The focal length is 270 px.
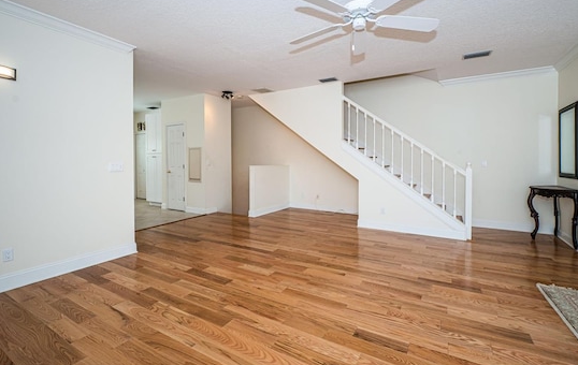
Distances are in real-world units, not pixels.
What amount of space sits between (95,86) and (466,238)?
5.72 metres

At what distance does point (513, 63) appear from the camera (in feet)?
13.7

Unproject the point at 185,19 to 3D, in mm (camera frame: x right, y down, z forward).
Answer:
(-1127, -1773, 2867)

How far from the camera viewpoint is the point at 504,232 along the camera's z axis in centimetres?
472

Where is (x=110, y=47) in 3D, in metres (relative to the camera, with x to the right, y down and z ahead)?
(-2.30, -1.74, 3.41)

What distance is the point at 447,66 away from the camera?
169 inches

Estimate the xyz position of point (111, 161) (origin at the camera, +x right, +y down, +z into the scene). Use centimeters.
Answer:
(-231, -28, 349)

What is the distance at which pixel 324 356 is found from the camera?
70.0 inches

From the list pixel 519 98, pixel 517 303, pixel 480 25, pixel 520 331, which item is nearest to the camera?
pixel 520 331

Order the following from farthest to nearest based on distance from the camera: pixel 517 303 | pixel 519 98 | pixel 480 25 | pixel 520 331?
pixel 519 98, pixel 480 25, pixel 517 303, pixel 520 331

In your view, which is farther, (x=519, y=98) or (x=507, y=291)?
(x=519, y=98)

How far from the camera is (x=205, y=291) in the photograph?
2670mm

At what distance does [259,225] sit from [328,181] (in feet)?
7.65

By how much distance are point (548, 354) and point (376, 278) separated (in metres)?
1.39

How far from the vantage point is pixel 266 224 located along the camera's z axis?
17.7 ft

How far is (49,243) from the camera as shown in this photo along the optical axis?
9.85 feet

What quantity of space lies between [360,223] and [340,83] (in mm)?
2754

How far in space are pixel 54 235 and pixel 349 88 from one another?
582 centimetres

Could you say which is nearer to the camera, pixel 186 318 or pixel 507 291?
pixel 186 318

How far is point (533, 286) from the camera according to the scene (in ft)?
8.92

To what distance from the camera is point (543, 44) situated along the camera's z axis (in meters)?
3.47

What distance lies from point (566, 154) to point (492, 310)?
11.4 ft

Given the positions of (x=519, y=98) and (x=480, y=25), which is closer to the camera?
(x=480, y=25)
